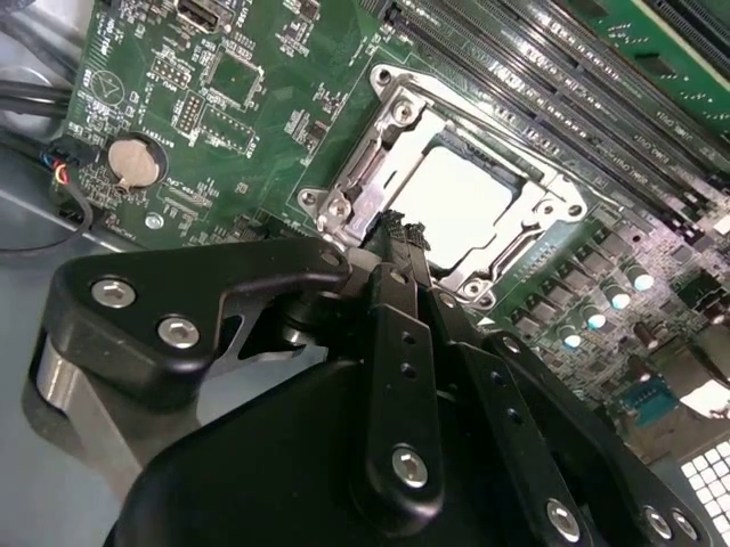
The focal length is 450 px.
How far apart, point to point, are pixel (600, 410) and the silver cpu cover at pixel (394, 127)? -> 7.5 inches.
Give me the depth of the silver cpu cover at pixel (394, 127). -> 6.5 inches.
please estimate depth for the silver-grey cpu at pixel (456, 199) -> 6.9 inches.
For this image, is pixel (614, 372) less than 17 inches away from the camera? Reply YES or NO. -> YES.
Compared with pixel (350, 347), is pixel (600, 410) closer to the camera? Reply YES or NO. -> NO.
